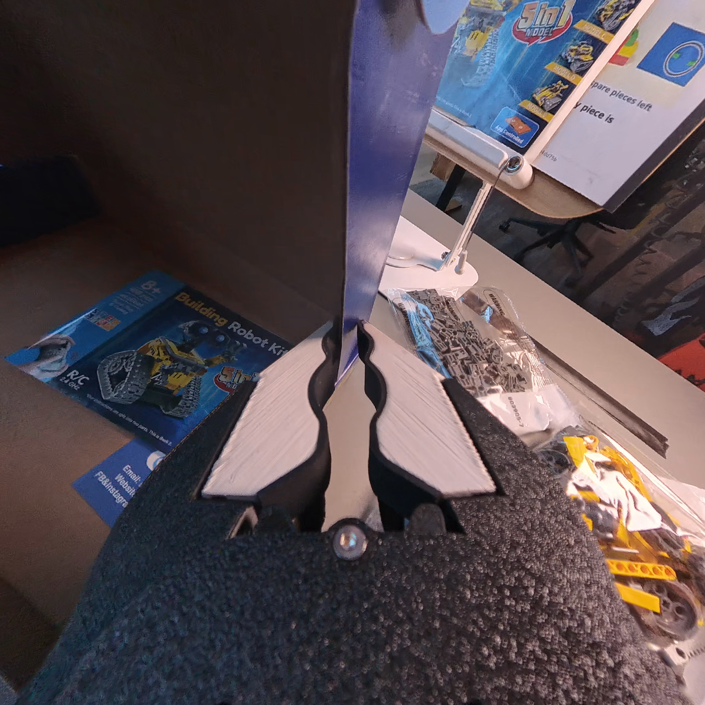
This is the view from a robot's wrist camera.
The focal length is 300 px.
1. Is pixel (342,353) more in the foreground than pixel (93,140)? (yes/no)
yes
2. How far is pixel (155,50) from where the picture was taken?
13.5 cm
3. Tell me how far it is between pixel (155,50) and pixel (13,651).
28.6 cm
